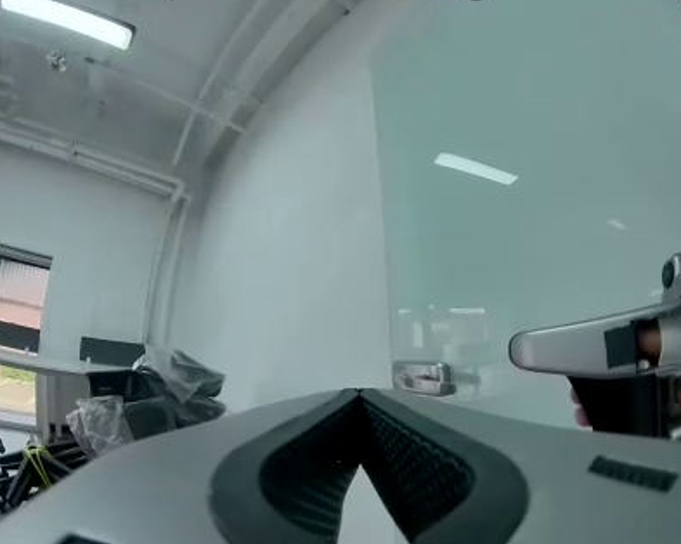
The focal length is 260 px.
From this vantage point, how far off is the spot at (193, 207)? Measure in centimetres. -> 326.3 centimetres
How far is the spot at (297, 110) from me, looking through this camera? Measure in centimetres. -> 176.4 centimetres
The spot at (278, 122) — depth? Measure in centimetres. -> 199.8 centimetres
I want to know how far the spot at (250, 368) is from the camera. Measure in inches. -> 57.2 inches
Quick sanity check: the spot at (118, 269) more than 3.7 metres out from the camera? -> no
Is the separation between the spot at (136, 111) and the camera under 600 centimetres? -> yes
